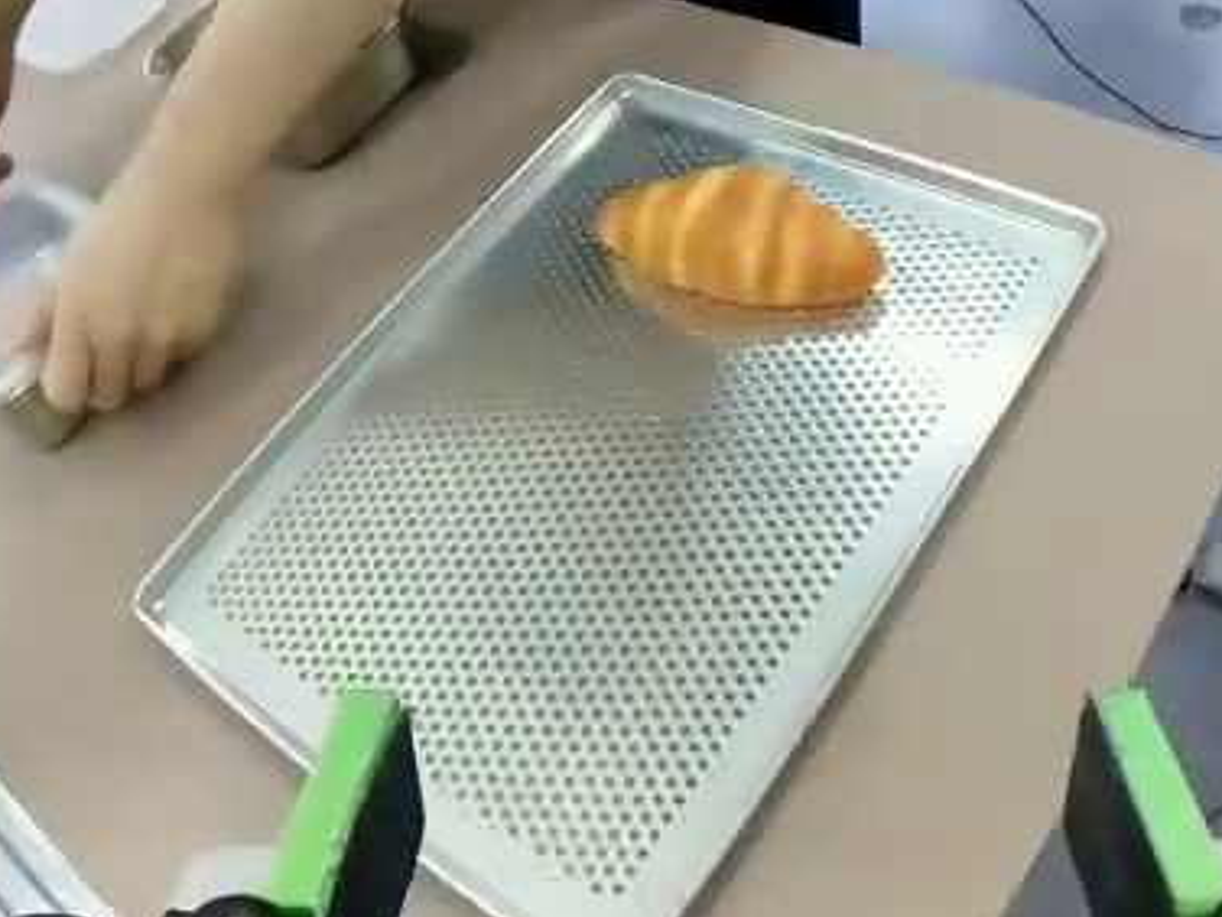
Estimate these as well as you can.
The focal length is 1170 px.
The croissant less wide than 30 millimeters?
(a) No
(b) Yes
a
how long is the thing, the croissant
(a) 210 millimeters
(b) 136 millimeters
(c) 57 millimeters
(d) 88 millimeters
b
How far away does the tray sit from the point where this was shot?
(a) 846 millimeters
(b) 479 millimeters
b
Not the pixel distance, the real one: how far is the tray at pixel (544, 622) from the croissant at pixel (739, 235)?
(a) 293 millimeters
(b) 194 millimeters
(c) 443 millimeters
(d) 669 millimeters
b
